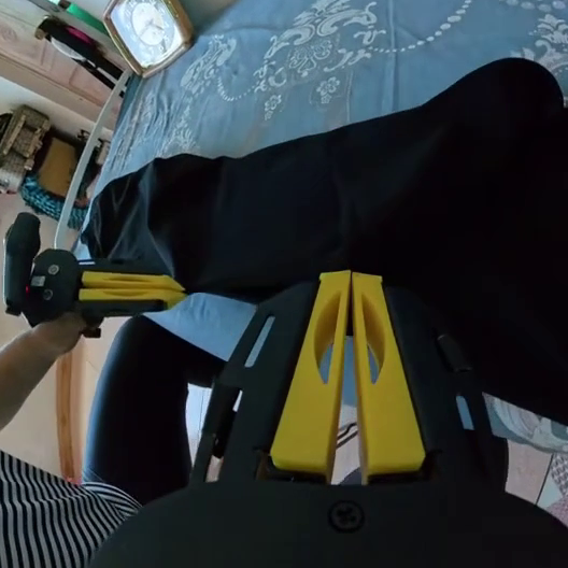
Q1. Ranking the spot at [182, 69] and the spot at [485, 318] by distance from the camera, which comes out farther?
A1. the spot at [182, 69]

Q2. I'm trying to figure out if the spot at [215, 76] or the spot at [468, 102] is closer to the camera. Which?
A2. the spot at [468, 102]

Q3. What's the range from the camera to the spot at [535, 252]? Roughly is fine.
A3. 0.23 m

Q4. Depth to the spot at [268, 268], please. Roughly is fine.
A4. 0.46 m

